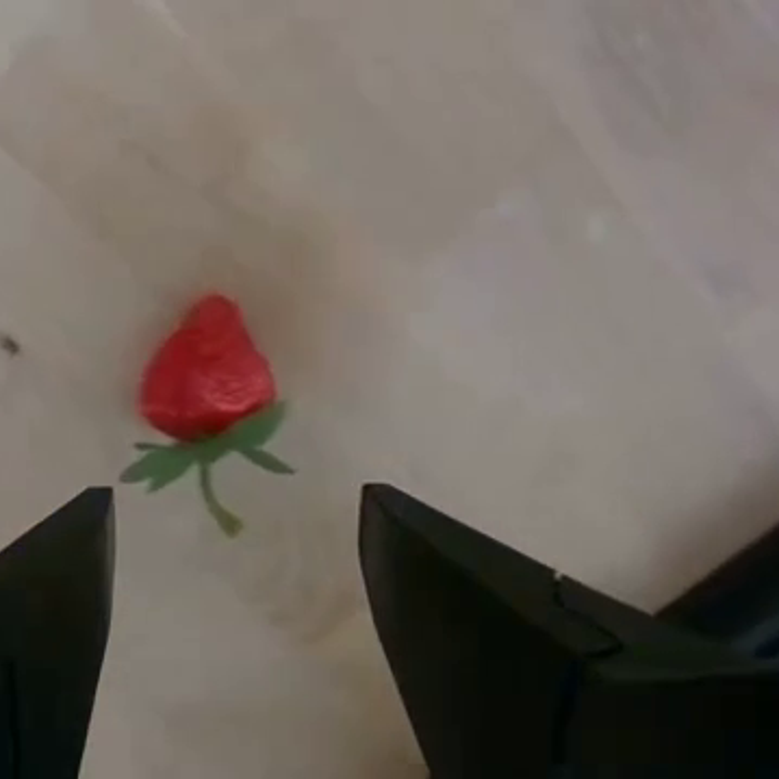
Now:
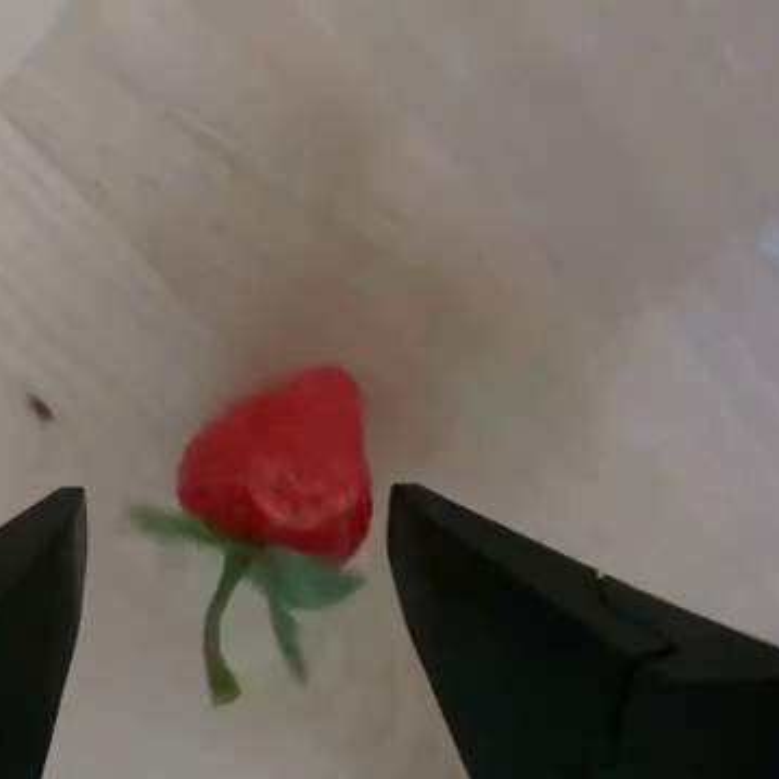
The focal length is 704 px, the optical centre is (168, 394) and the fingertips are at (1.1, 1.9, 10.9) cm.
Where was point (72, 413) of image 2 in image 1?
[35, 347]
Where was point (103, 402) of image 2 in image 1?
[57, 336]
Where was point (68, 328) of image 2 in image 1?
[30, 280]
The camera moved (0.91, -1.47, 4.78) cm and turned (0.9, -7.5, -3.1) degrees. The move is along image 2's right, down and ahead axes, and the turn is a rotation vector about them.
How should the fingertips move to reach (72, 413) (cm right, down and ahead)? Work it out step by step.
In image 1: (35, 347)
Lens distortion: small
With the camera's turn undone = (35, 347) rotated by (-0.9, 7.5, 3.1) degrees = (131, 354)
Shift in x = 131 - 72 = 59 px
Pixels from centre = 131 - 168 = -37 px
Depth = (focal length · move right - pixels from centre · move ahead) / shift = (704 · 0.91 - (-37) · 4.78) / 59 = (640.64 - (-176.86)) / 59 = 817.5 / 59 = 13.9 cm
Right of the camera = (x - centre x) · depth / focal length = (72 - 168) · 13.9 / 704 = -1.9 cm
Down from the camera = (y - centre y) · depth / focal length = (413 - 394) · 13.9 / 704 = 0.4 cm
Offset = (right, down, depth) - fingertips = (-1.9, 0.4, 13.9) - (1.1, 1.9, 10.9) = (-3.0, -1.5, 3.0) cm
If I closed now, would that point be between the fingertips? no
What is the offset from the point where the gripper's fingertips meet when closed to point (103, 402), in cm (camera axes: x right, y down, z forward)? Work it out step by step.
In image 1: (57, 336)
Lens distortion: small
With the camera's turn undone = (57, 336) rotated by (-0.9, 7.5, 3.1) degrees = (153, 344)
Shift in y = 344 - 402 = -58 px
Pixels from centre = 344 - 394 = -50 px
Depth = (focal length · move down - pixels from centre · move ahead) / shift = (704 · (-1.47) - (-50) · 4.78) / (-58) = (-1034.88 - (-239)) / (-58) = -795.88 / (-58) = 13.7 cm
Right of the camera = (x - centre x) · depth / focal length = (103 - 168) · 13.7 / 704 = -1.3 cm
Down from the camera = (y - centre y) · depth / focal length = (402 - 394) · 13.7 / 704 = 0.2 cm
Offset = (right, down, depth) - fingertips = (-1.3, 0.2, 13.7) - (1.1, 1.9, 10.9) = (-2.4, -1.7, 2.8) cm
If I closed now, would that point be between the fingertips? no
